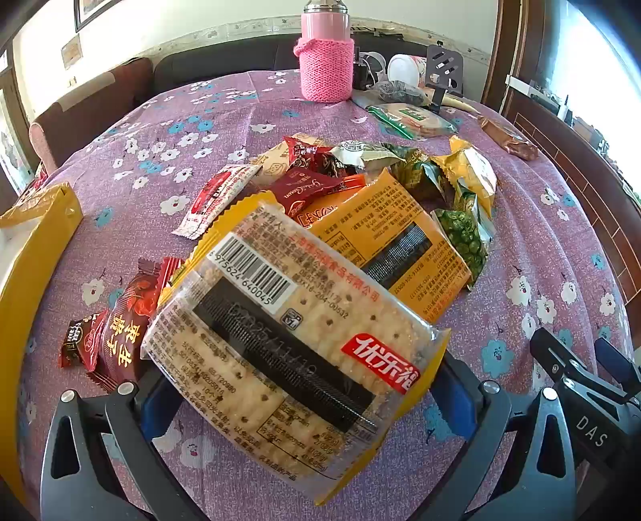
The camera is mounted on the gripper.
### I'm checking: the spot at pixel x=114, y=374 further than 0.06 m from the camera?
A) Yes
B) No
A

